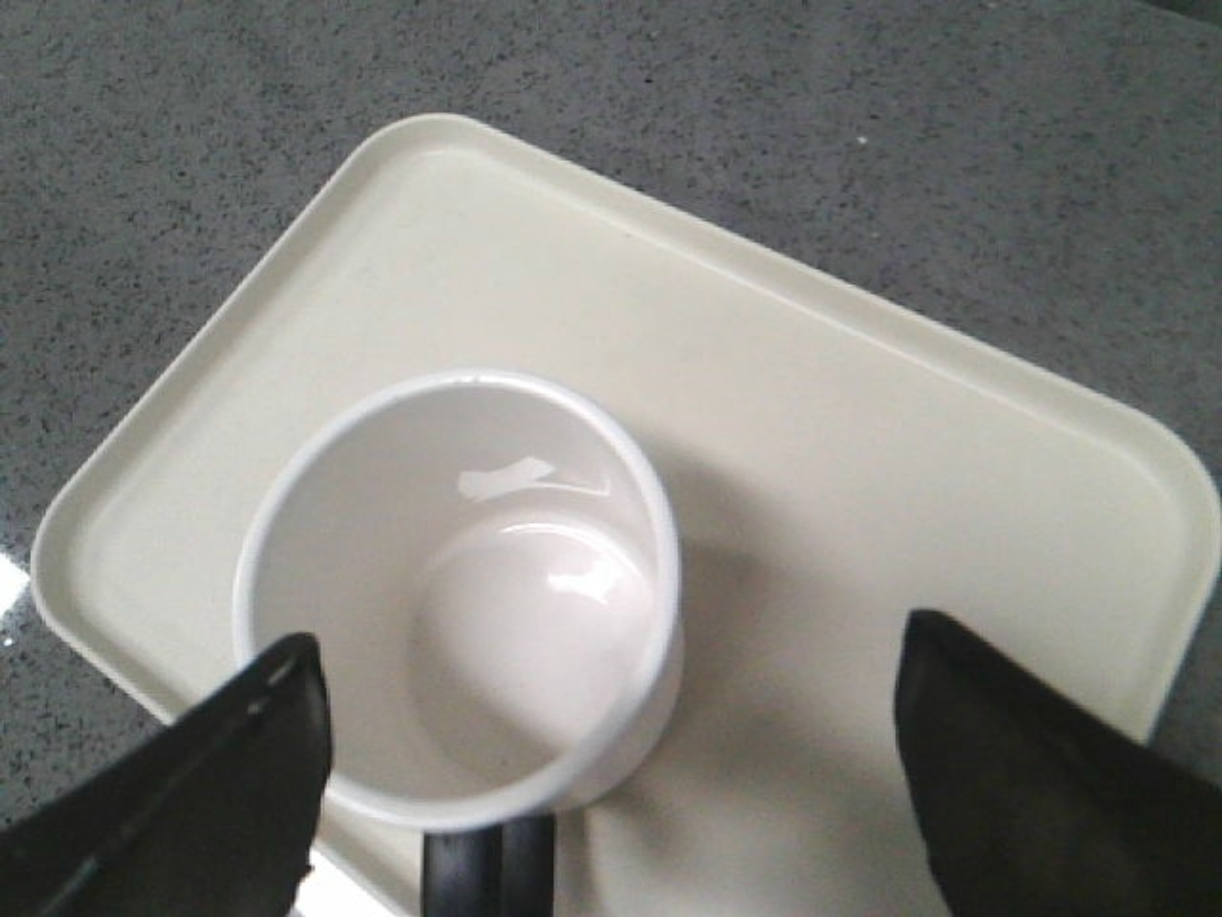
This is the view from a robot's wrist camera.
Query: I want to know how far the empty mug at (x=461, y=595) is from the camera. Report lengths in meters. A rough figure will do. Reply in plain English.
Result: From the viewpoint of this photo, the empty mug at (x=461, y=595) is 0.28m away.
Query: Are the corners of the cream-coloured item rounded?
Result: Yes, they are rounded
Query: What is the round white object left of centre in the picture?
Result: It is an empty white mug seen from above.
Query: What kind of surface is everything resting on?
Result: A dark grey speckled countertop
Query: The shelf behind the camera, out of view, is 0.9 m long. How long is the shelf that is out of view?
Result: 0.9 m
